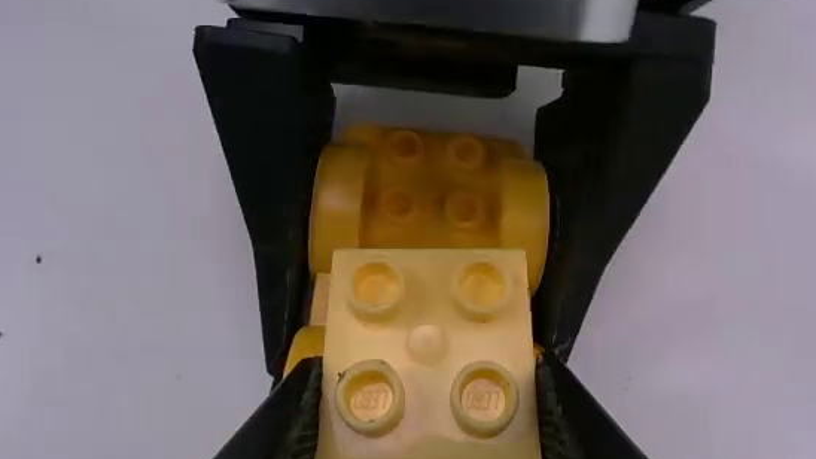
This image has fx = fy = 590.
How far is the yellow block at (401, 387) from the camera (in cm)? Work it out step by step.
Actual size ≈ 3.1 cm
Edge pixels: (323, 387), (533, 387)
Size in pixels = 533 − 323 = 210 px
Distance = focal length × actual size / size in pixels = 590 × 3.1 / 210 = 8.7 cm
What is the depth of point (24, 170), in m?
0.170
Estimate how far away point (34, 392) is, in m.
0.141
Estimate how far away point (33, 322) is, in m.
0.149
